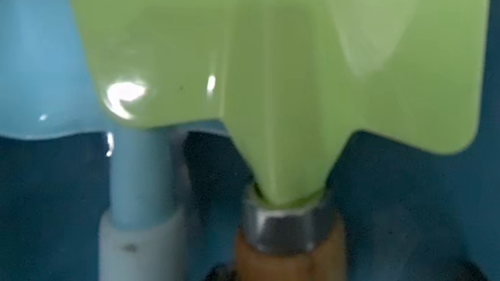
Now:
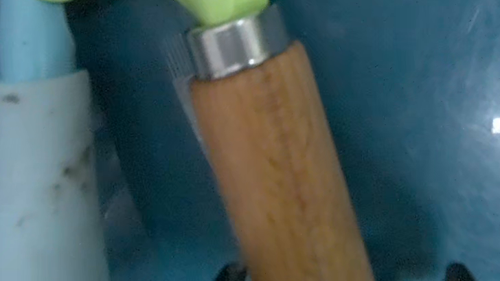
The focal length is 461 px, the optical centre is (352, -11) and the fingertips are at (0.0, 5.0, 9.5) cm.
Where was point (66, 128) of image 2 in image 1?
[169, 267]
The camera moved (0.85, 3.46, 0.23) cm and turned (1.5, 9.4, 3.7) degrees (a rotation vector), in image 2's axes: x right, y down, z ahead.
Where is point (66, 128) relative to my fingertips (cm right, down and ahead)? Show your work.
Same point in image 1: (169, 267)
Lens distortion: small
Corrected for the turn = (169, 267) rotated by (-1.5, -9.4, -3.7) degrees = (92, 323)
Parallax in y = 323 − 128 = 195 px
Pixels from centre = 323 − (-11) = 334 px
Depth = (focal length × move down − pixels from centre × move ahead) / parallax = (461 × 3.46 − 334 × 0.23) / 195 = (1595.06 − 76.82) / 195 = 1518.24 / 195 = 7.8 cm
Right of the camera ≈ -4.8 cm
Down from the camera ≈ 2.2 cm
Offset = (right, down, depth) − fingertips = (-4.8, 2.2, 7.8) − (0.0, 5.0, 9.5) = (-4.8, -2.8, -1.7) cm
Between the fingers? no
